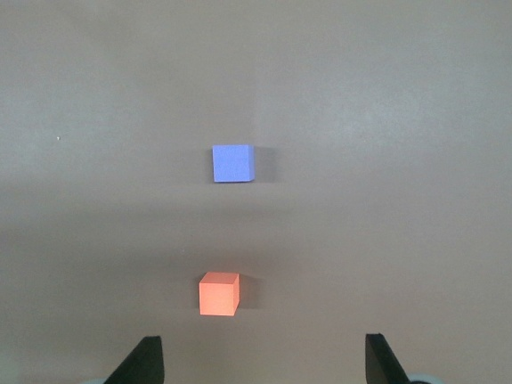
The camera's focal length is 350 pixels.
What's the camera's distance to the blue block at (234,160) (cm)? Just the number.
56.8
Calculate the tool-frame translation, excluding approach, that aligns the gripper with the blue block at (234,160). In cm, please.
7.2 left; 10.2 up
